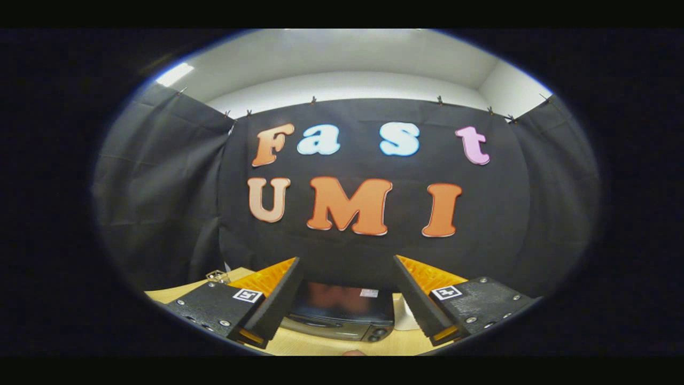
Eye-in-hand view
**depth of the handle bar located at (320, 324)
Measure in cm. Round it. Write numbers in words.**
forty centimetres

**Can you tell if the spot at (215, 164) is more than 200 centimetres away from the camera?**
no

**Distance between the spot at (466, 114) and the handle bar located at (320, 324) please
Measure in cm. Round it. Write numbers in words.**
one hundred thirty-four centimetres

**Give the depth of the spot at (222, 258) relative to the camera. Measure in cm. Round it. Write numbers in words.**
ninety-five centimetres

